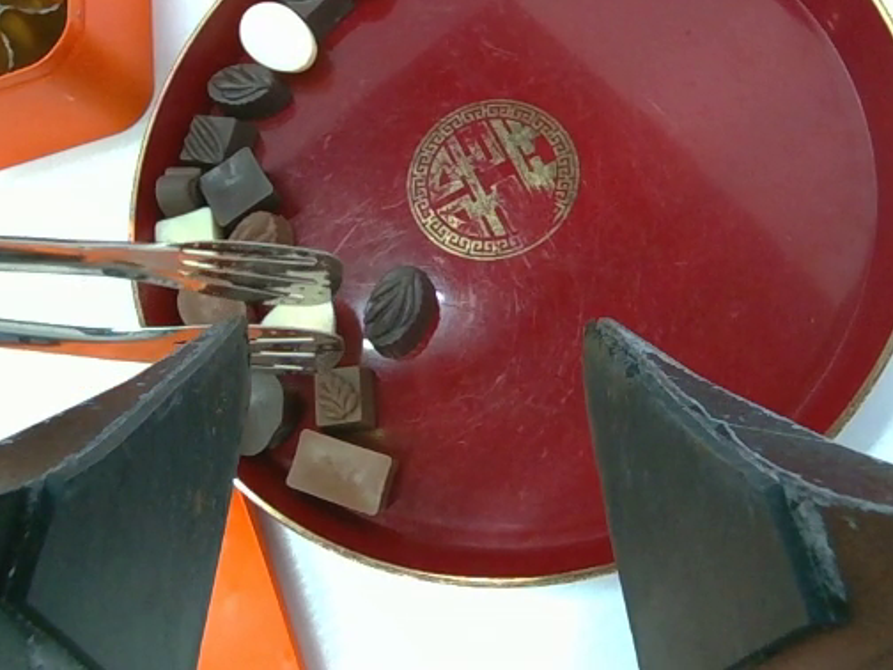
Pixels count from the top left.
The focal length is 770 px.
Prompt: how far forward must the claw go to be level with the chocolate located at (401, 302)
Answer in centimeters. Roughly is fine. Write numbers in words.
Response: Nine centimetres.

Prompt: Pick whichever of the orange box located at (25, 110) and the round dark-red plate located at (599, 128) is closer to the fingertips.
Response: The round dark-red plate.

